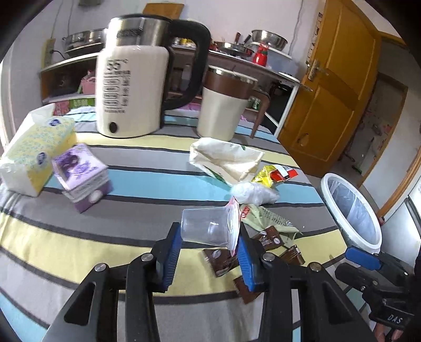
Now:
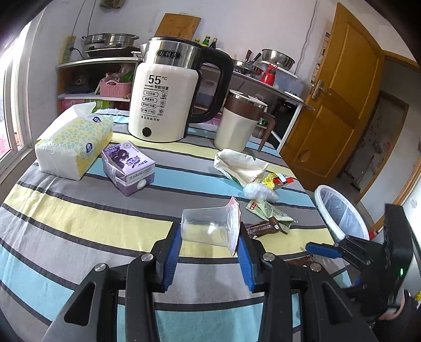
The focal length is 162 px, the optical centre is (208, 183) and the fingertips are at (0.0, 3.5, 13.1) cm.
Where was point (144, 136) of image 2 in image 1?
[111, 133]
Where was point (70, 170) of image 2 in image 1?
[26, 186]
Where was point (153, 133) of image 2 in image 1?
[120, 128]
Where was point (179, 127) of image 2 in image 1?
[151, 117]
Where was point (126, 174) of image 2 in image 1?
[71, 188]
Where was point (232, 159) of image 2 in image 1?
[214, 151]
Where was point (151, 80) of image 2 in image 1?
[110, 66]
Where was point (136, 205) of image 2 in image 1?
[90, 226]
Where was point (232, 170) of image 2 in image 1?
[215, 164]
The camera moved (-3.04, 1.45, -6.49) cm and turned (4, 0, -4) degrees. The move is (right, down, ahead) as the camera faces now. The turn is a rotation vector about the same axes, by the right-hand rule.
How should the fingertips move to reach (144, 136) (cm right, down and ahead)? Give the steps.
In image 1: (111, 133)
Lens distortion: too large to triangulate
Depth by eye ~ 30.6 cm
Right of the camera ~ -13.3 cm
Down from the camera ~ -9.7 cm
Offset = (right, down, depth) - fingertips = (-13.3, -9.7, 30.6) - (0.0, 3.5, 13.1) = (-13.3, -13.2, 17.5) cm
Would closing now pinch that exact spot? no
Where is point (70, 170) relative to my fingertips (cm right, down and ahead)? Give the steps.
In image 1: (26, 186)
Lens distortion: too large to triangulate
Depth by eye ~ 16.4 cm
Right of the camera ~ -19.3 cm
Down from the camera ~ -1.9 cm
Offset = (right, down, depth) - fingertips = (-19.3, -1.9, 16.4) - (0.0, 3.5, 13.1) = (-19.3, -5.4, 3.3) cm
Would closing now pinch that exact spot? no
